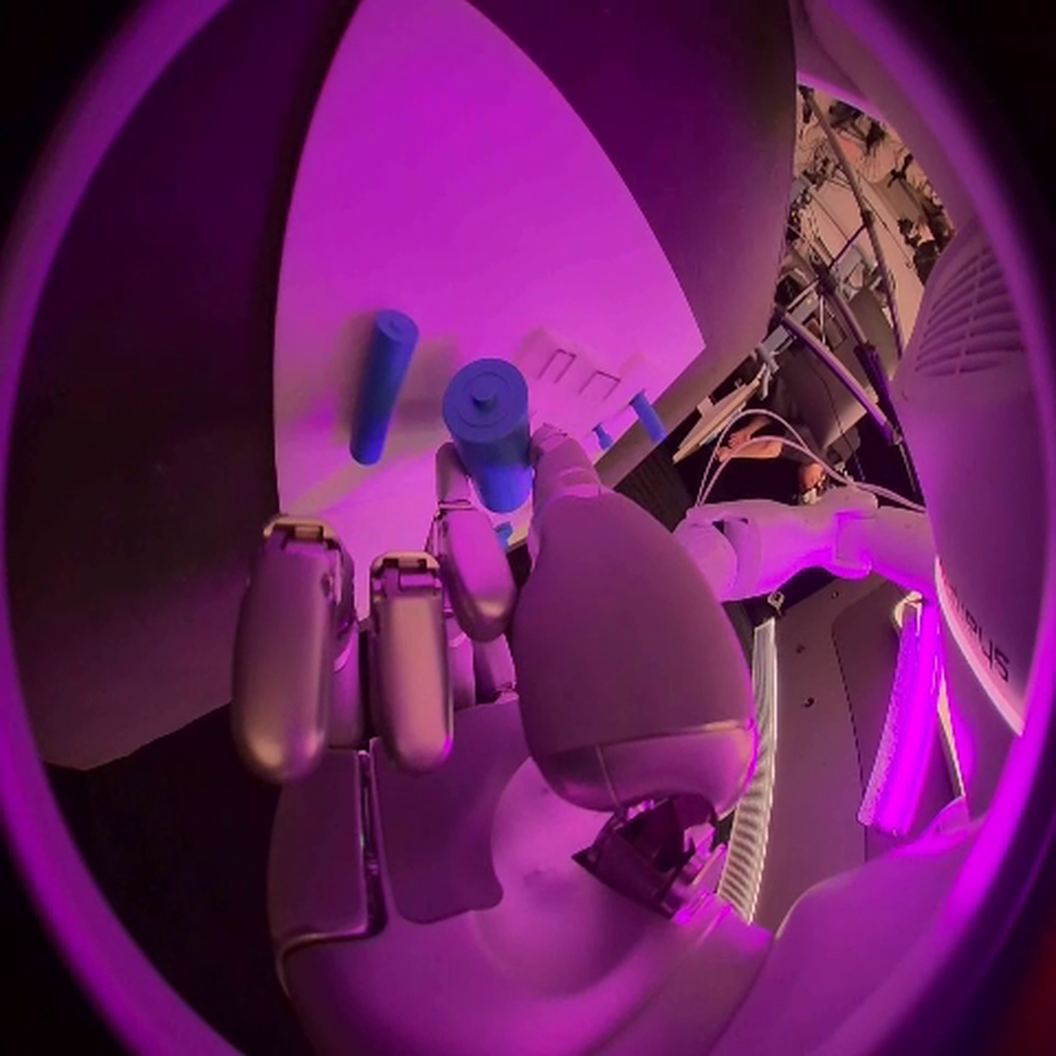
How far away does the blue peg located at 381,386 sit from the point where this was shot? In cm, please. roughly 8.5 cm
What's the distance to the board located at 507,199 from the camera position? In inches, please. roughly 2.8 in
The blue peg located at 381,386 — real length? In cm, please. roughly 4.8 cm
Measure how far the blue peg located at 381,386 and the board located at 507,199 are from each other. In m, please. roughly 0.064 m
